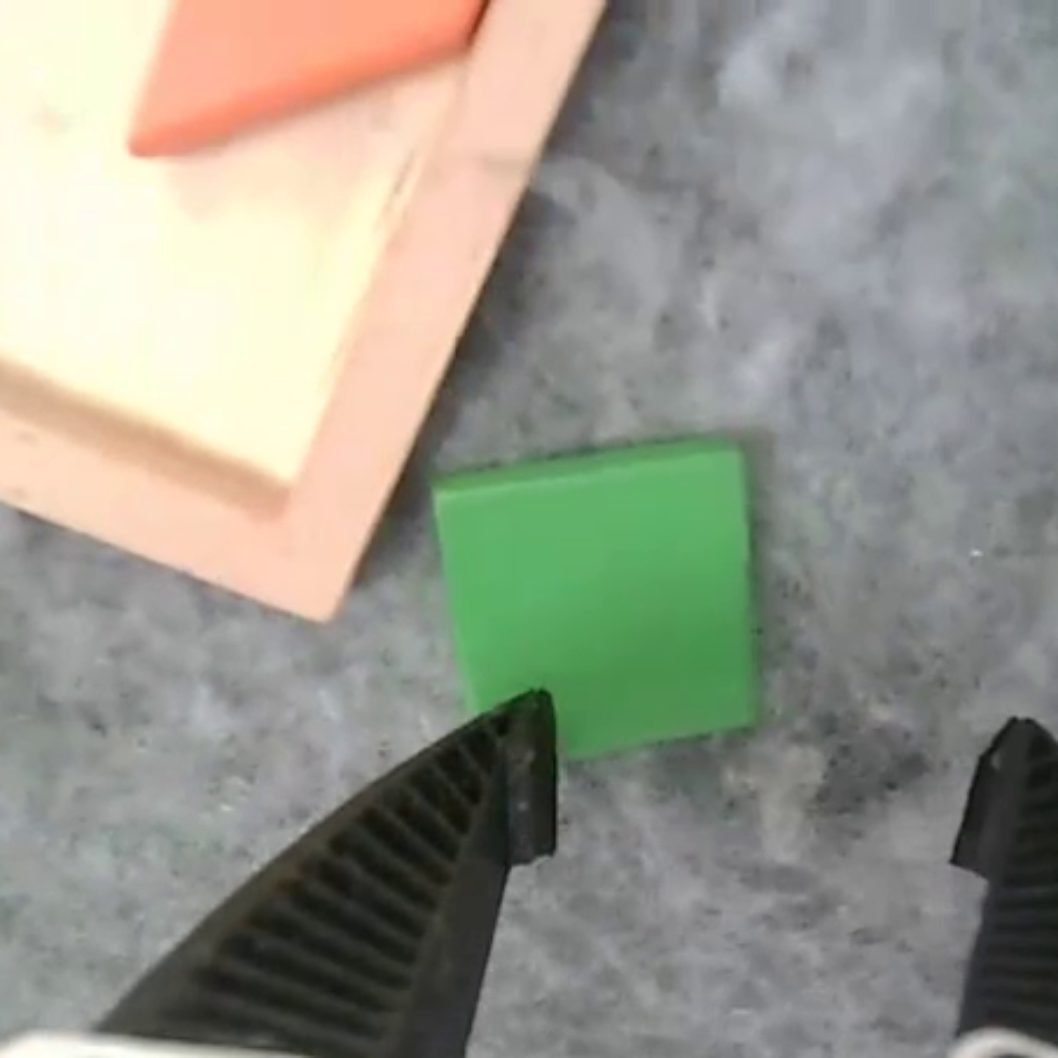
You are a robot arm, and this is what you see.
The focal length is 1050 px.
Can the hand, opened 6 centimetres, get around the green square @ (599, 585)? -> yes
